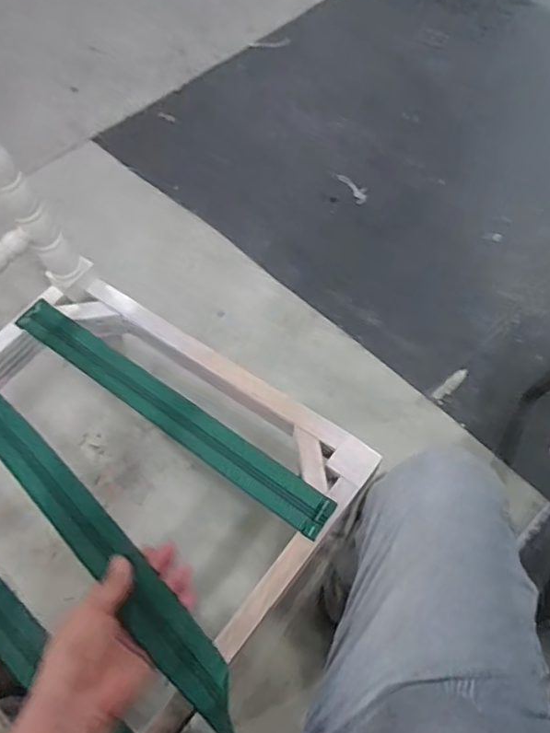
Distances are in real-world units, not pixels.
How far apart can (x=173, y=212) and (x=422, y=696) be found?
1.18 metres

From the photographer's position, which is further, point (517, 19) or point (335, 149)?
point (517, 19)

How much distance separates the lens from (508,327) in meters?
1.23

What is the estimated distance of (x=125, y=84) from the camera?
1553mm

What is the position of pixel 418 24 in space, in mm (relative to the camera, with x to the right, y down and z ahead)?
(388, -924, 1609)

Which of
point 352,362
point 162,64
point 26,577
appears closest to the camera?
point 26,577

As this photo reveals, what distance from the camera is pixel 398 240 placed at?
133.1 centimetres

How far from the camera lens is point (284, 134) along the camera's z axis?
147.1cm

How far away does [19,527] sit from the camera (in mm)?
1023

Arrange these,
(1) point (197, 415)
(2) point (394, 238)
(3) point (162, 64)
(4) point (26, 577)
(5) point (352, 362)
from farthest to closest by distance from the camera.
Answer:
(3) point (162, 64), (2) point (394, 238), (5) point (352, 362), (4) point (26, 577), (1) point (197, 415)

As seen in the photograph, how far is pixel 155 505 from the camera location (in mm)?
1064

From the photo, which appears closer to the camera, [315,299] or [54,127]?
[315,299]

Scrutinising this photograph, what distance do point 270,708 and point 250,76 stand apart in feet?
4.71

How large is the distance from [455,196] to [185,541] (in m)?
0.96

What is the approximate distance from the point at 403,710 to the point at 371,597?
10.1cm

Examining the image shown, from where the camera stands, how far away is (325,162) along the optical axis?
142.9 centimetres

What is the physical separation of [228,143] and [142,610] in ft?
3.98

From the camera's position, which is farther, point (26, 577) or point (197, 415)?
point (26, 577)

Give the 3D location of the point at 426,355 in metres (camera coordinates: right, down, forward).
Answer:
(0.302, -0.021, 1.192)

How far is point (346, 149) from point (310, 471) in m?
1.02

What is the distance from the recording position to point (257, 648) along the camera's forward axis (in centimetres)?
94.4

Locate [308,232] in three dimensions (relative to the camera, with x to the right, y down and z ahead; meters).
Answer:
(0.075, -0.304, 1.351)

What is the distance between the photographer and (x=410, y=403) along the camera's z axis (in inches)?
44.98
